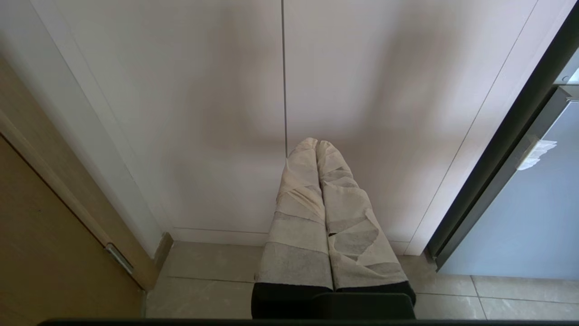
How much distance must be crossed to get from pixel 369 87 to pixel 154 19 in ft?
1.501

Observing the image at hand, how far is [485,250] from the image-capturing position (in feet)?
3.100

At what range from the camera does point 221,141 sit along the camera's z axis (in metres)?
0.803

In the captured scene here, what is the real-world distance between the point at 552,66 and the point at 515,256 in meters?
0.650

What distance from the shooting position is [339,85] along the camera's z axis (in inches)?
26.20

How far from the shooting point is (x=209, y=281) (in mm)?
1090

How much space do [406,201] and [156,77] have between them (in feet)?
2.545

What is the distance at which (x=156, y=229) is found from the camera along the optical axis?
3.526 feet

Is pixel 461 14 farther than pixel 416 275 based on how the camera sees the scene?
No

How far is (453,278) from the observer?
109.7 cm

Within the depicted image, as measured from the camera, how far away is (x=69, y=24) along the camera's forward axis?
59.4cm

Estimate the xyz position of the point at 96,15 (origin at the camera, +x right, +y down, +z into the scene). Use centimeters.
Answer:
(-36.2, -28.3, 58.2)

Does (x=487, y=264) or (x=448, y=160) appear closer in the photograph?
(x=448, y=160)

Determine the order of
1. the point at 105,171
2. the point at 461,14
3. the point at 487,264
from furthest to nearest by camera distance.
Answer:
the point at 487,264
the point at 105,171
the point at 461,14

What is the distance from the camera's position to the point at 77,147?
67.6 cm

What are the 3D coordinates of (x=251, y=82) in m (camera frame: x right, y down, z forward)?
(-0.077, -0.180, 0.674)

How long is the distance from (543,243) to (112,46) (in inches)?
49.98

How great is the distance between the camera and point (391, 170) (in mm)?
840

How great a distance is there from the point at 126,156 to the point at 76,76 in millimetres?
247

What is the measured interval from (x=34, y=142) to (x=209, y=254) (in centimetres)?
73.6

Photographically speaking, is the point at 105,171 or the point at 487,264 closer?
the point at 105,171

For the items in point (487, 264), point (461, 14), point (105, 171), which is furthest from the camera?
point (487, 264)

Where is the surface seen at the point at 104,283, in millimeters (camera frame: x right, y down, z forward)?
(-465, 310, 774)
